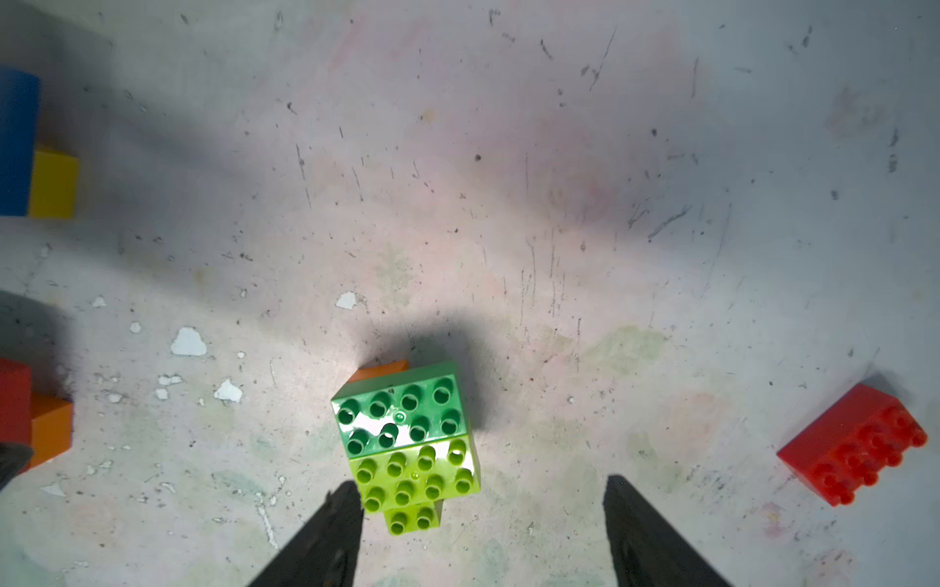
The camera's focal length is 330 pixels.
tool tip to the single red brick at (854, 447), distance please 0.245 m
